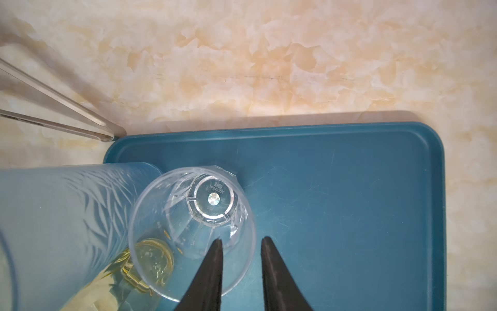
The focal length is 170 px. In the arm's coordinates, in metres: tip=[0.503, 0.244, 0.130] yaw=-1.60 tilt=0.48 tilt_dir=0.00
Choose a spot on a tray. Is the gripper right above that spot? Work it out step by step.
Tray: pixel (349, 188)
Going straight down, the gripper lands at: (244, 198)
Error right in the picture ≈ 0.124 m
Error up in the picture ≈ 0.012 m
Picture right, in the arm's axes = (cos(yaw), sin(yaw)) = (cos(-1.60), sin(-1.60)) = (-0.029, -1.000)
Picture up, in the arm's axes = (-sin(yaw), cos(yaw)) = (1.000, -0.029)
Move = error right · picture right + error up · picture up = 0.124 · (-0.029, -1.000) + 0.012 · (1.000, -0.029) = (0.008, -0.124) m
New position = tip + move = (0.503, 0.244) + (0.008, -0.124) = (0.511, 0.120) m
Distance to move = √(0.008² + (-0.124)²) = 0.124 m
Lined up (within 0.02 m)? 0.124 ≥ 0.02, so no
